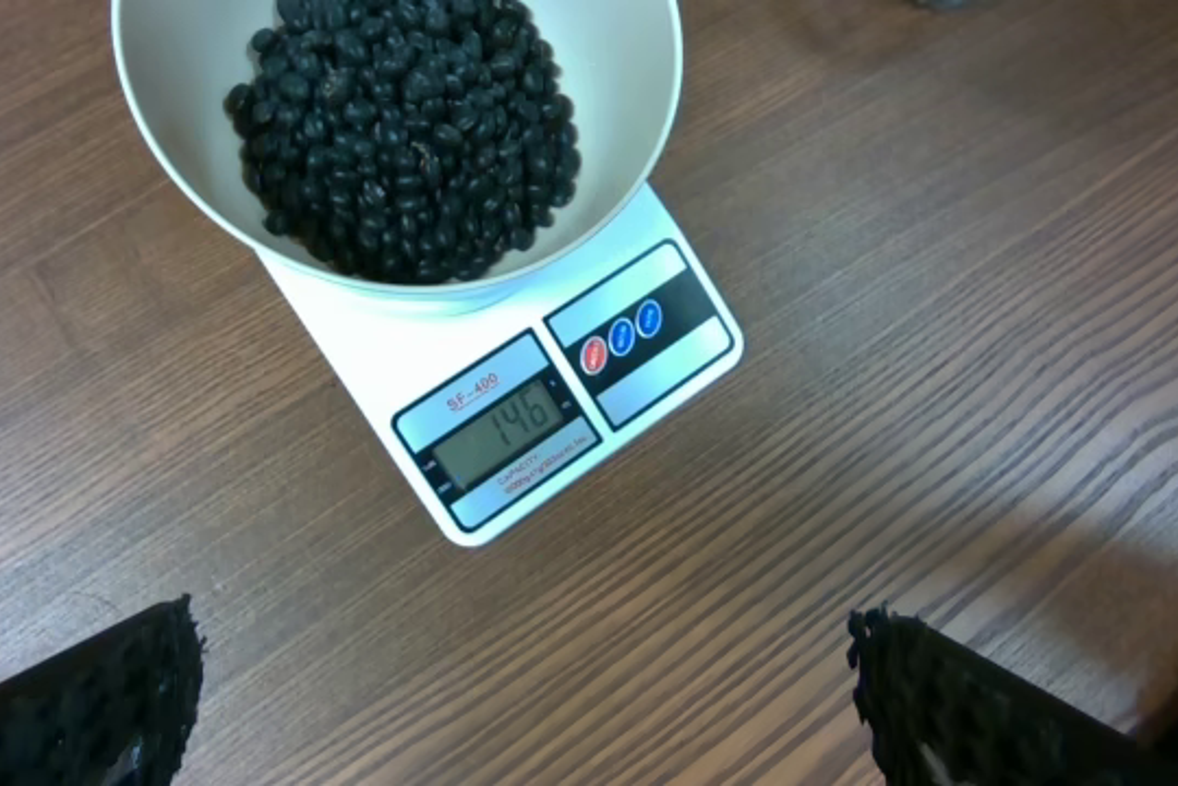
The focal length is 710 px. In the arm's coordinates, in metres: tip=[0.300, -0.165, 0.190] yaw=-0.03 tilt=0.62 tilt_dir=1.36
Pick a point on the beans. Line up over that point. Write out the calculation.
Beans: at (400, 121)
Where the gripper would land: (481, 549)
Gap right in the image ~ -0.035 m
Gap up in the image ~ 0.151 m
Image right, in the arm's axes = (cos(yaw), sin(yaw)) = (cos(-0.03), sin(-0.03)) = (1.000, -0.030)
Image up, in the arm's axes = (-sin(yaw), cos(yaw)) = (0.030, 1.000)
Move = gap right * image right + gap up * image up = -0.035 * (1.000, -0.030) + 0.151 * (0.030, 1.000) = (-0.030, 0.152) m
Target = tip + move = (0.300, -0.165) + (-0.030, 0.152) = (0.270, -0.013) m
Distance to move = sqrt((-0.030)**2 + 0.152**2) = 0.155 m
Lined up before the move (within 0.02 m)? 0.155 >= 0.02, so no
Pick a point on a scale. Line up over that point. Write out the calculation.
Scale: at (686, 359)
Where the gripper would land: (481, 549)
Gap right in the image ~ 0.084 m
Gap up in the image ~ 0.080 m
Image right, in the arm's axes = (cos(yaw), sin(yaw)) = (cos(-0.03), sin(-0.03)) = (1.000, -0.030)
Image up, in the arm's axes = (-sin(yaw), cos(yaw)) = (0.030, 1.000)
Move = gap right * image right + gap up * image up = 0.084 * (1.000, -0.030) + 0.080 * (0.030, 1.000) = (0.086, 0.077) m
Target = tip + move = (0.300, -0.165) + (0.086, 0.077) = (0.386, -0.088) m
Distance to move = sqrt(0.086**2 + 0.077**2) = 0.115 m
Lined up before the move (within 0.02 m)? 0.115 >= 0.02, so no
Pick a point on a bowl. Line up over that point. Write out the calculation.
Bowl: at (193, 177)
Where the gripper would land: (481, 549)
Gap right in the image ~ -0.090 m
Gap up in the image ~ 0.110 m
Image right, in the arm's axes = (cos(yaw), sin(yaw)) = (cos(-0.03), sin(-0.03)) = (1.000, -0.030)
Image up, in the arm's axes = (-sin(yaw), cos(yaw)) = (0.030, 1.000)
Move = gap right * image right + gap up * image up = -0.090 * (1.000, -0.030) + 0.110 * (0.030, 1.000) = (-0.087, 0.113) m
Target = tip + move = (0.300, -0.165) + (-0.087, 0.113) = (0.213, -0.052) m
Distance to move = sqrt((-0.087)**2 + 0.113**2) = 0.143 m
Lined up before the move (within 0.02 m)? 0.143 >= 0.02, so no
